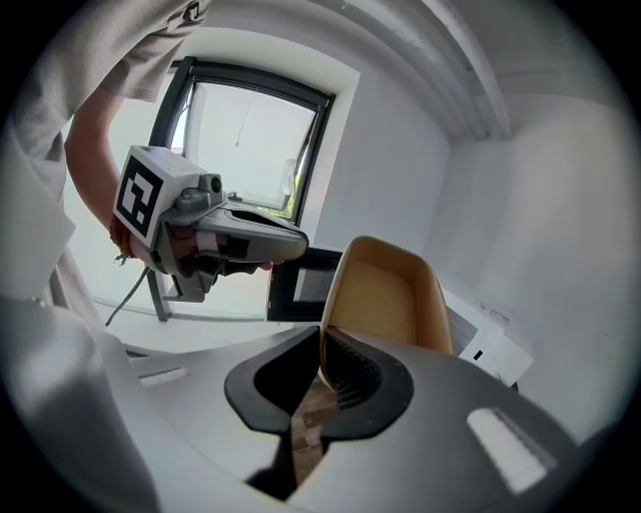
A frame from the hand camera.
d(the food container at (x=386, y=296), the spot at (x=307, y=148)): 37.4 inches
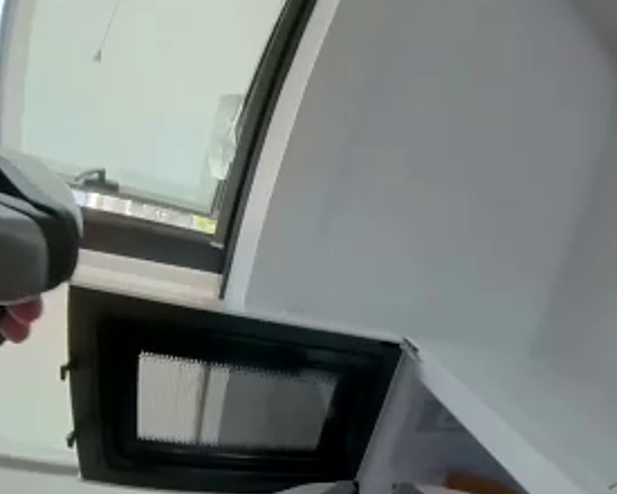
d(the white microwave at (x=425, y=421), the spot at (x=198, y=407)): 12.0 inches
